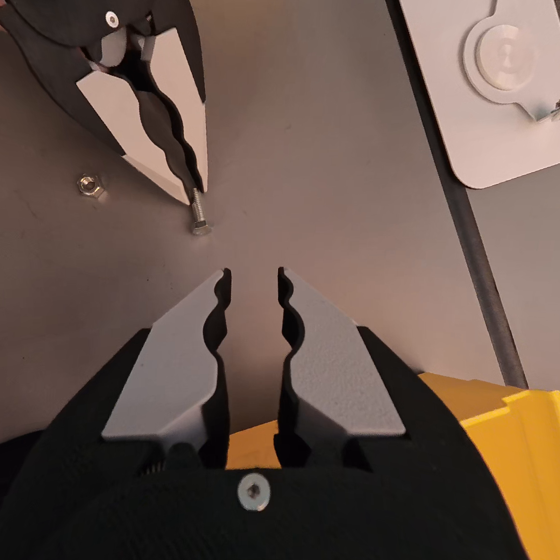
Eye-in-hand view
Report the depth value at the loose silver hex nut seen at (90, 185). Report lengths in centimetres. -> 22.7 centimetres
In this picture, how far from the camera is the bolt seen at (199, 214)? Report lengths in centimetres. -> 23.6 centimetres
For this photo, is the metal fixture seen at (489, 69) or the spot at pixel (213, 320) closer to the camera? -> The spot at pixel (213, 320)
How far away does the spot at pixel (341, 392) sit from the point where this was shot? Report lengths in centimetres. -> 7.3 centimetres
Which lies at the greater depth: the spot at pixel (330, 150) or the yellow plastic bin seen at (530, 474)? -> The spot at pixel (330, 150)
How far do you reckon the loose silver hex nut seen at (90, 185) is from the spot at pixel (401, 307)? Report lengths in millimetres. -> 297 millimetres
